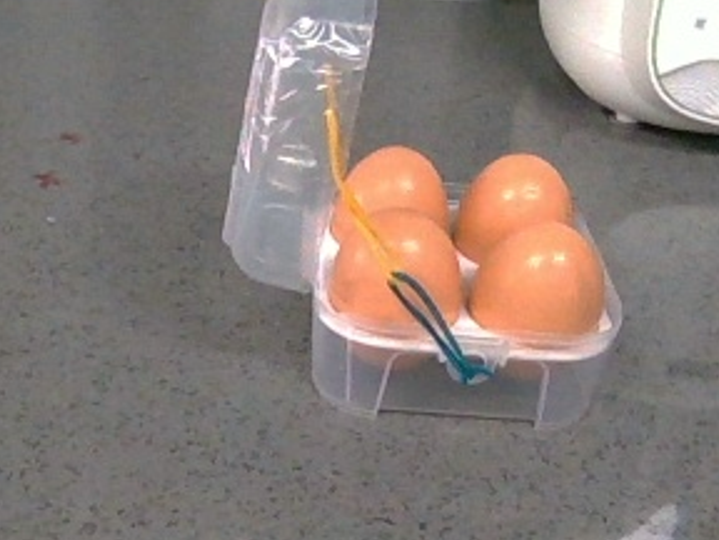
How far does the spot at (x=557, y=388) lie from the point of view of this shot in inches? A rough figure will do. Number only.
13

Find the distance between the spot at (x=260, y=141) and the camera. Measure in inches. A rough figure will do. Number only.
12

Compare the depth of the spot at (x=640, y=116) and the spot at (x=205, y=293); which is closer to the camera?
spot at (x=205, y=293)

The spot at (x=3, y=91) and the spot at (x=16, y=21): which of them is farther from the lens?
spot at (x=16, y=21)

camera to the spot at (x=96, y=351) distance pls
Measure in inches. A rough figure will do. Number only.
13

